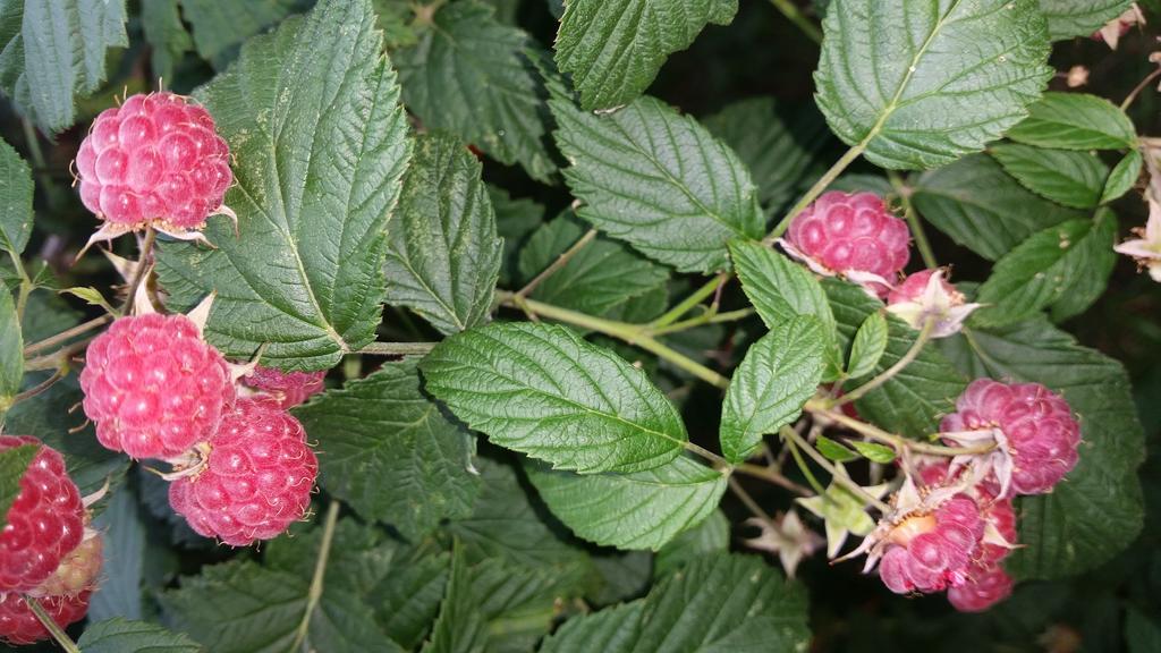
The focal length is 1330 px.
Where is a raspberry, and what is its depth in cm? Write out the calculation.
Location: (153, 166)
Opposite edges: (78, 175), (229, 157)
Apparent size = sqrt((229 - 78)**2 + (175 - 157)**2) = 152 px
Physical size ~ 1.8 cm
Depth = focal length * physical size / apparent size = 1330 * 1.8 / 152 = 15.8 cm
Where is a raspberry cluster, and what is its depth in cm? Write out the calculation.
Location: (203, 425)
Opposite edges: (101, 335), (303, 514)
Apparent size = sqrt((303 - 101)**2 + (514 - 335)**2) = 270 px
Physical size ~ 3.2 cm
Depth = focal length * physical size / apparent size = 1330 * 3.2 / 270 = 15.8 cm
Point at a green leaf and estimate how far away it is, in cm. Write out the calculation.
Location: (554, 398)
Opposite edges: (428, 356), (685, 441)
Apparent size = sqrt((685 - 428)**2 + (441 - 356)**2) = 271 px
Physical size ~ 3.4 cm
Depth = focal length * physical size / apparent size = 1330 * 3.4 / 271 = 16.7 cm
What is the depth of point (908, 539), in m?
0.163
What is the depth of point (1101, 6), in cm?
18.1
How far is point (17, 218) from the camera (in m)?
0.174
